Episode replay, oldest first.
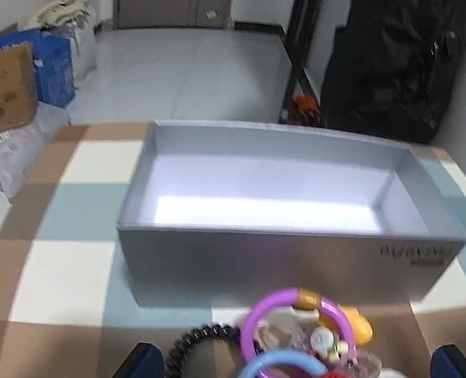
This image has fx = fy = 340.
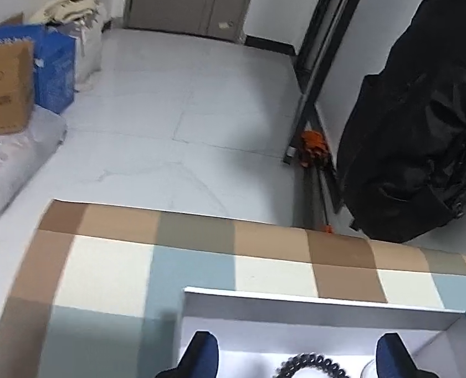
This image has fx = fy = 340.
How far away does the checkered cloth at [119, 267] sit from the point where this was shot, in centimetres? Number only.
23.2
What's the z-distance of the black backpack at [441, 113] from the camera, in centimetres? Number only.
38.2
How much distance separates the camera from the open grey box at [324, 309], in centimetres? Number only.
17.0
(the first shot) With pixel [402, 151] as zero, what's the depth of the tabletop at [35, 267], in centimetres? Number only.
-3.5
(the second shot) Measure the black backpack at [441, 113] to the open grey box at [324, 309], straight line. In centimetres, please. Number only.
35.0
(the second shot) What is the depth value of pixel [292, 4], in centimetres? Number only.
210.2
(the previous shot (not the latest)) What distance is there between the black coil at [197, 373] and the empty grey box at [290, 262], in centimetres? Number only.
7.4
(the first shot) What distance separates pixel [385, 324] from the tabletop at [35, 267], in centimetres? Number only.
22.8
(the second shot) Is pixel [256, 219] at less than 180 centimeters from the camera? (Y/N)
Y
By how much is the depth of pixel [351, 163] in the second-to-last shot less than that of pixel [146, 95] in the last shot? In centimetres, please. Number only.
116.4
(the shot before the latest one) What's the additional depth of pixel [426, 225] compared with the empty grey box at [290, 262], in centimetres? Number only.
3.6
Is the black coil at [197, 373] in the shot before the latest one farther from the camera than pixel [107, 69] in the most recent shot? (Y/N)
N
